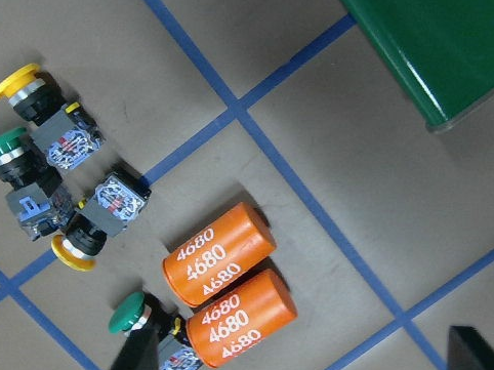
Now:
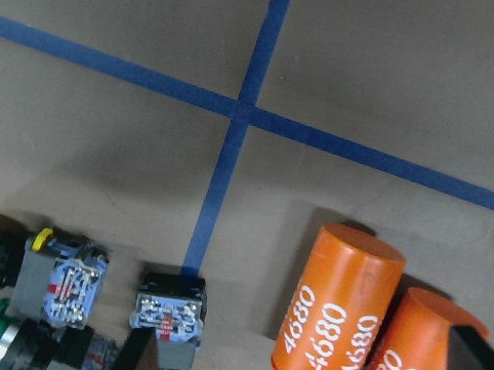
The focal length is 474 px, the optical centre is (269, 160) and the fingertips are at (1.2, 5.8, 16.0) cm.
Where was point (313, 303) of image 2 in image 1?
[209, 240]
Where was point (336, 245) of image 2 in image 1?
[243, 216]
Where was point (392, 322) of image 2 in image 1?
[246, 281]
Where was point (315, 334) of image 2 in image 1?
[200, 257]
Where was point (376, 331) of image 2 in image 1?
[235, 278]
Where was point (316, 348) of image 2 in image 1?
[195, 266]
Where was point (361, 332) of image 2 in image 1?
[226, 272]
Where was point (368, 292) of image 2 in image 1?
[244, 251]
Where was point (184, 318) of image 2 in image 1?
[129, 206]
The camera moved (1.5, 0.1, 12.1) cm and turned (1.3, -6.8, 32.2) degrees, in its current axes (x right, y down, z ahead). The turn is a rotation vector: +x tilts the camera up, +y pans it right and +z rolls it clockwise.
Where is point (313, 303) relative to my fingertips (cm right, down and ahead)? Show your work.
Match in image 1: (209, 240)
Lens distortion: small
With the camera's turn undone = (209, 240) rotated by (-1.3, 6.8, -32.2) degrees = (317, 255)
Shift in y = 255 - 303 = -48 px
Pixels from centre = 255 - 160 = 95 px
Depth = (focal length * move down - pixels from centre * move ahead) / shift = (474 * 0.1 - 95 * 12.1) / (-48) = (47.4 - 1149.5) / (-48) = -1102.1 / (-48) = 23.0 cm
Right of the camera = (x - centre x) * depth / focal length = (313 - 269) * 23.0 / 474 = 2.1 cm
Down from the camera = (y - centre y) * depth / focal length = (303 - 160) * 23.0 / 474 = 6.9 cm
From the fingertips = (right, down, depth) - fingertips = (2.1, 6.9, 23.0) - (1.2, 5.8, 16.0) = (0.9, 1.1, 7.0) cm
Is that point where the fingertips would close? no
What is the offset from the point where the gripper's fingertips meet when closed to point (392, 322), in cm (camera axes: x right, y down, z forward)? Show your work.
Match in image 1: (246, 281)
Lens distortion: small
With the camera's turn undone = (246, 281) rotated by (-1.3, 6.8, -32.2) degrees = (372, 271)
Shift in y = 271 - 322 = -51 px
Pixels from centre = 271 - 160 = 111 px
Depth = (focal length * move down - pixels from centre * move ahead) / shift = (474 * 0.1 - 111 * 12.1) / (-51) = (47.4 - 1343.1) / (-51) = -1295.7 / (-51) = 25.4 cm
Right of the camera = (x - centre x) * depth / focal length = (392 - 269) * 25.4 / 474 = 6.6 cm
Down from the camera = (y - centre y) * depth / focal length = (322 - 160) * 25.4 / 474 = 8.7 cm
From the fingertips = (right, down, depth) - fingertips = (6.6, 8.7, 25.4) - (1.2, 5.8, 16.0) = (5.4, 2.9, 9.4) cm
Is that point where the fingertips would close? no
